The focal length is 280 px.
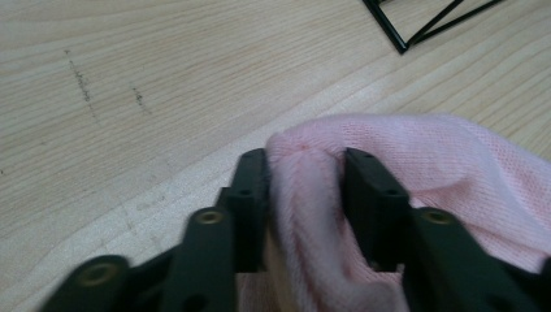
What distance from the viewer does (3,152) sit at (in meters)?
0.121

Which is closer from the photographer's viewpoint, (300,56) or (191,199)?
(191,199)

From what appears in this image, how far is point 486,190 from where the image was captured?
113mm

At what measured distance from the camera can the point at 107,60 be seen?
0.137 meters

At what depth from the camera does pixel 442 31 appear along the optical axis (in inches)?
6.70

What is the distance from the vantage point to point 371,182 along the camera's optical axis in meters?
0.079

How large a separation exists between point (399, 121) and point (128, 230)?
12.6 cm

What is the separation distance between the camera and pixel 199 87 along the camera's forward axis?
0.461 feet

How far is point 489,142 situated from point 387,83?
5.7cm

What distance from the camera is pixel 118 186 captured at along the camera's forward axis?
0.125 meters

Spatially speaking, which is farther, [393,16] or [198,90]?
[393,16]

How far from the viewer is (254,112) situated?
14.2 cm

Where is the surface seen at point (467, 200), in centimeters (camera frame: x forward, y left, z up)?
(11.5, -7.9, -1.8)

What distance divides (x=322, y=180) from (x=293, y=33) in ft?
0.310

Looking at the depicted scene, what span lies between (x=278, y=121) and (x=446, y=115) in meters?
0.082

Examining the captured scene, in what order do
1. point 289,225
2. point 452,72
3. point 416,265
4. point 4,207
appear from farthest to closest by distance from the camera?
1. point 452,72
2. point 4,207
3. point 289,225
4. point 416,265

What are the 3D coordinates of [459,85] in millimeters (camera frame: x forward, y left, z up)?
(163, -107, 41)

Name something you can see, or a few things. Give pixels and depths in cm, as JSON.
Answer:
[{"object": "pink hat", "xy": [416, 161], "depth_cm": 11.5}]
